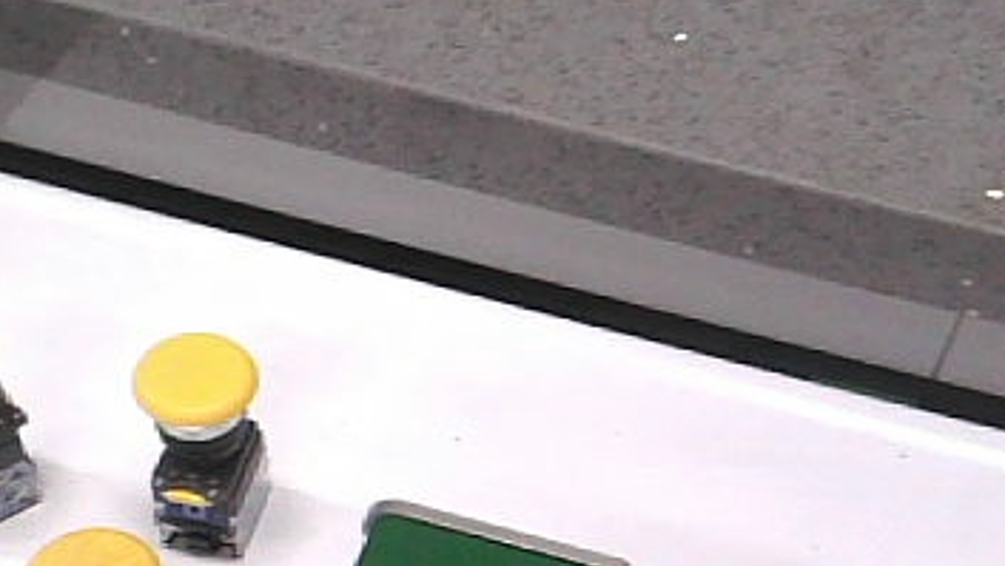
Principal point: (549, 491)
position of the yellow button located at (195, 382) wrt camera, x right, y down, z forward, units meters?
(-0.109, -0.034, 0.432)

